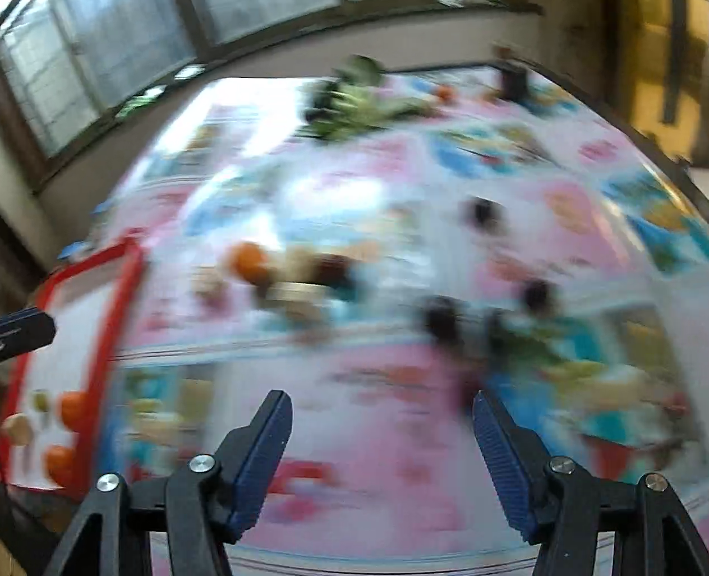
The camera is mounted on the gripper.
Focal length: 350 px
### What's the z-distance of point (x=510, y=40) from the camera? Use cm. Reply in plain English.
The depth of point (x=510, y=40) is 101.8 centimeters.

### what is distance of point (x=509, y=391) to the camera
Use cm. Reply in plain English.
From the lens, point (x=509, y=391) is about 16.7 centimeters away.

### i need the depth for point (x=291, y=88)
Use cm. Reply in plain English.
Along the camera's viewing axis, point (x=291, y=88) is 57.4 centimeters out.

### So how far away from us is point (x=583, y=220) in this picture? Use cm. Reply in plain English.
Looking through the camera, point (x=583, y=220) is about 23.2 centimeters away.

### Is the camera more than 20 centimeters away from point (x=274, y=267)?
Yes

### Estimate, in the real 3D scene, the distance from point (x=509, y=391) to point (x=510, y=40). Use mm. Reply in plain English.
The distance of point (x=509, y=391) from point (x=510, y=40) is about 1460 millimeters.

